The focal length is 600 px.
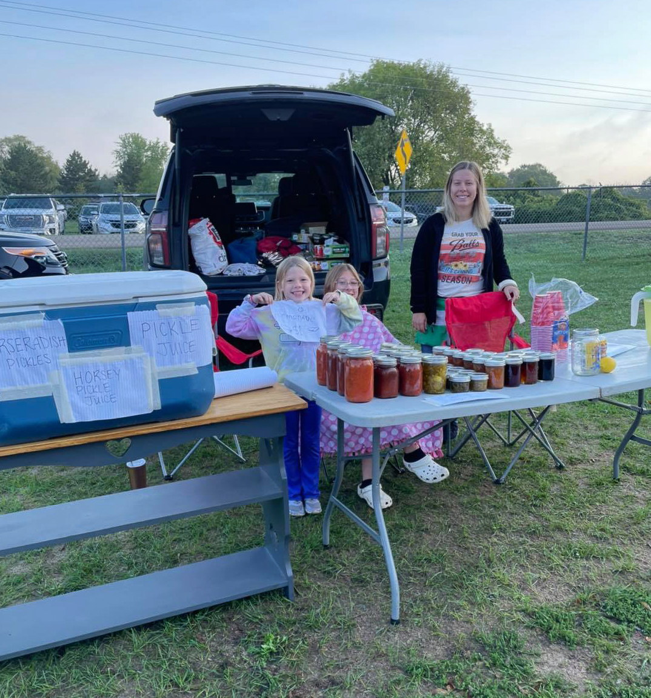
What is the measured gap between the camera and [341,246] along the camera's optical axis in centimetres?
470

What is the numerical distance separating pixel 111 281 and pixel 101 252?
844cm

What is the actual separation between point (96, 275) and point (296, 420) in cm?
124

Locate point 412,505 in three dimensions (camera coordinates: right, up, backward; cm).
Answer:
(42, -75, -289)

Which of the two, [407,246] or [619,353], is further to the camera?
[407,246]

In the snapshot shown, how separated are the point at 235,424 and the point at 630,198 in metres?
14.2

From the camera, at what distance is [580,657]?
6.22 ft

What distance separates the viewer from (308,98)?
3.44 meters

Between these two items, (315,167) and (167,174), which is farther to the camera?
(315,167)

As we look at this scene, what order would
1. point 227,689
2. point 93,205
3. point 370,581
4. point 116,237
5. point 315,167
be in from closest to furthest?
point 227,689, point 370,581, point 315,167, point 116,237, point 93,205

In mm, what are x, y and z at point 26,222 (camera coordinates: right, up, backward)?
(-5407, 2294, -10945)

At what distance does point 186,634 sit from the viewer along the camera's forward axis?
2.04m

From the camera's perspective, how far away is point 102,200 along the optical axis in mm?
11688

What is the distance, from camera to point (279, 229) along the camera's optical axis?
5.25 metres

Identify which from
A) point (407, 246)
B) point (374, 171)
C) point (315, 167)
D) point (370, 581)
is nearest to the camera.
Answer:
point (370, 581)

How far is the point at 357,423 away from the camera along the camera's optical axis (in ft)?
6.41

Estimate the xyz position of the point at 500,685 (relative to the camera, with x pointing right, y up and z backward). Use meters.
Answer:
(0.52, -0.99, -1.78)

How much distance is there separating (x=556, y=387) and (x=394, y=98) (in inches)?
1761

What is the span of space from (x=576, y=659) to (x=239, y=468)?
1.97 metres

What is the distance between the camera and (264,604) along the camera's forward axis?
7.21ft

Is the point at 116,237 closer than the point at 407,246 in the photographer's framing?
Yes

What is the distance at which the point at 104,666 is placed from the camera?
75.7 inches

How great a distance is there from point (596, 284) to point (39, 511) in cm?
860
